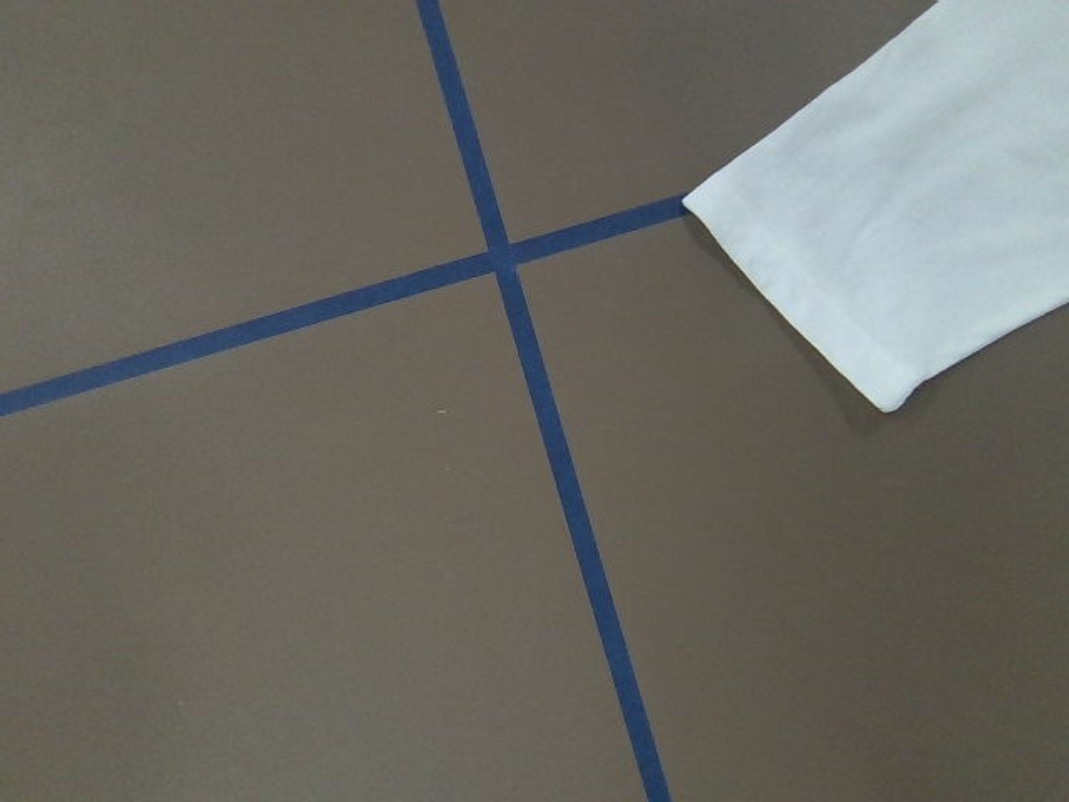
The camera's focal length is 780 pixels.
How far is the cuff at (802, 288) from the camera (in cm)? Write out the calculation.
True span ≈ 12.9 cm
Opposite edges: (702, 184), (906, 396)
Span in the image = √((906 - 702)² + (396 - 184)²) = 294 px
Distance from the camera = focal length · true span / span in the image = 780 · 12.9 / 294 = 34.2 cm
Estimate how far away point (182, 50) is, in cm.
35.9
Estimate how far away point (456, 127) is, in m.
0.354
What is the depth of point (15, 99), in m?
0.360
